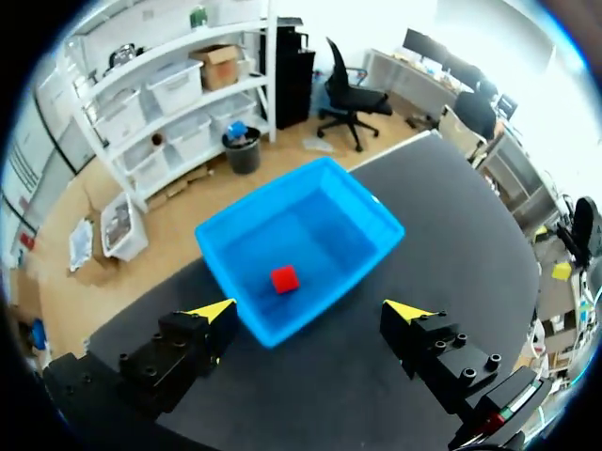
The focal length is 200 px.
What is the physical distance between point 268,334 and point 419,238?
0.31 m

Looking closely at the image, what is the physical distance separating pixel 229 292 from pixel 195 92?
105.8cm

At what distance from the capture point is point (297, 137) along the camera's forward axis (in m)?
1.51

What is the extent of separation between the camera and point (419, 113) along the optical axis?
6.879ft

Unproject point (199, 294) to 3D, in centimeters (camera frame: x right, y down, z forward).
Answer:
(-16.2, 9.6, 25.1)

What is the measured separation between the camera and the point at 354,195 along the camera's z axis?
0.950 feet

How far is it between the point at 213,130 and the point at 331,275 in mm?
1277

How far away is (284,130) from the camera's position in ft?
5.06

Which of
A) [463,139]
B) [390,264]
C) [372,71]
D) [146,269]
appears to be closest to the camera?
[390,264]

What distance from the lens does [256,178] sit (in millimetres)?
1273

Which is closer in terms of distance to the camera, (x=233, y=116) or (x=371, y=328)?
(x=371, y=328)

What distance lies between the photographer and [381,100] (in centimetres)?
109.2

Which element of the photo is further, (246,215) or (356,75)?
(356,75)

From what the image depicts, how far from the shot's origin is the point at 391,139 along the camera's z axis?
167.1cm

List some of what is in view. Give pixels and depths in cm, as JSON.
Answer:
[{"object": "red cube", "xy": [284, 278], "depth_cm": 24.4}, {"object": "blue plastic box", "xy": [369, 214], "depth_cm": 28.5}]

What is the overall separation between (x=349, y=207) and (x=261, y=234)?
0.480 ft

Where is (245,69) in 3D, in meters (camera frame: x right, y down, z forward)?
(-0.407, -1.033, 0.912)

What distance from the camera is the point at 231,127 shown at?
3.450 feet
